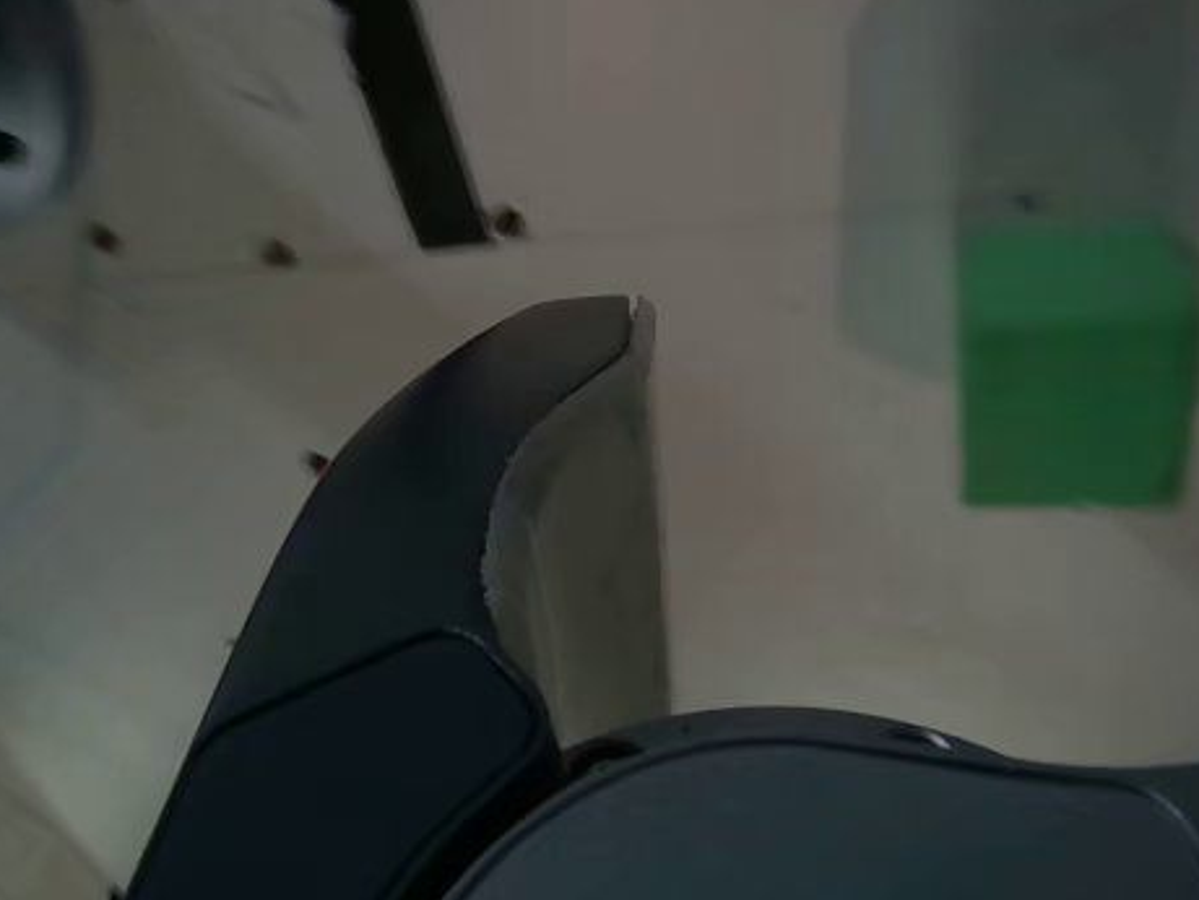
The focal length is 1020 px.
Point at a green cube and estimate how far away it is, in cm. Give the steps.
Location: (1080, 339)
Opposite edges: (961, 366), (1197, 366)
Size in the image = 1197 - 961 = 236 px
Actual size ~ 4.8 cm
Depth = focal length * actual size / size in the image = 1020 * 4.8 / 236 = 20.7 cm
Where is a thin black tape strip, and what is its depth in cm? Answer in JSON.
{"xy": [386, 37], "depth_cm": 21.5}
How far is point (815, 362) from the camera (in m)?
0.233
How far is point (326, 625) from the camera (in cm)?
7.6
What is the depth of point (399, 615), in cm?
7.6
